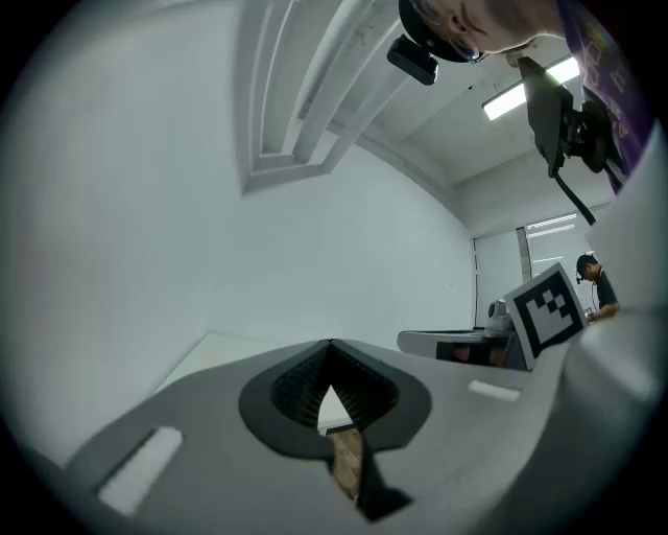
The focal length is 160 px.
Estimate depth: the point at (x=434, y=167). In meters, please. Just the number. Answer: 2.35
Could you tell me how far apart the point at (x=403, y=203) and the point at (x=355, y=268) really are? In meters, please. Just the number. Answer: 0.94
Please verify whether the lens is less than 0.45 m from the point at (x=240, y=166). (yes/no) Answer: No
From this vantage point, how far off is the point at (x=357, y=204)? In meters, please. Just the number. Answer: 1.20
When you look at this photo, can you tell me which of the two, the point at (x=355, y=268) or the point at (x=189, y=278), is positioned farther away from the camera that took it? Answer: point at (x=355, y=268)
Depth of the point at (x=383, y=251) from the viewer? In meters, please. Just the number. Answer: 1.25
The point at (x=189, y=278) is how far from the point at (x=383, y=251)? In meters, please. Just the number. Answer: 1.23
